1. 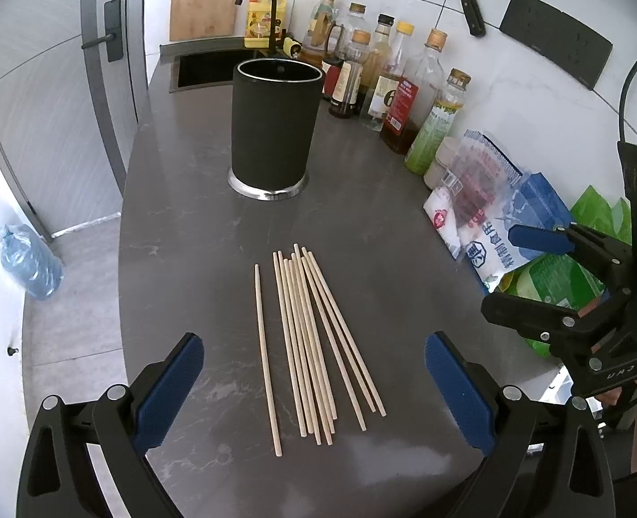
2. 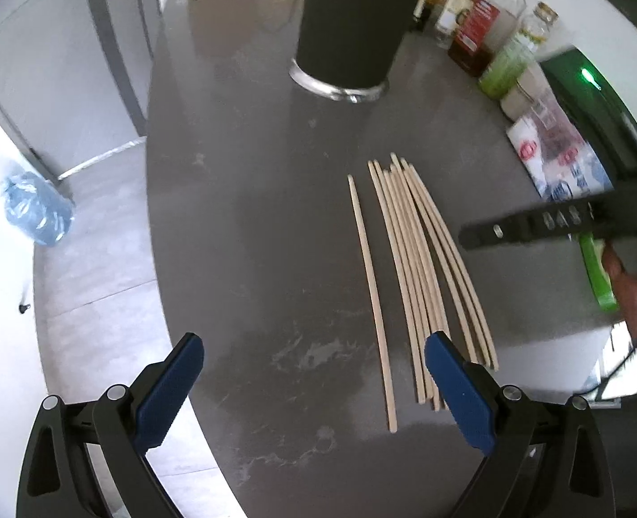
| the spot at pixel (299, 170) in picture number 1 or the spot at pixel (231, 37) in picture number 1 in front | the spot at pixel (299, 170) in picture number 1 |
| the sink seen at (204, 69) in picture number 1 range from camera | 81 cm |
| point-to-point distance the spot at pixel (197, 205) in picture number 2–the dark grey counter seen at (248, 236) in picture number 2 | 5 cm |
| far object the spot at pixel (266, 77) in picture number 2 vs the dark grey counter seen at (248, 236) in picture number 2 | the spot at pixel (266, 77) in picture number 2 |
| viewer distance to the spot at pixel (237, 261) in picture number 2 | 18 cm |
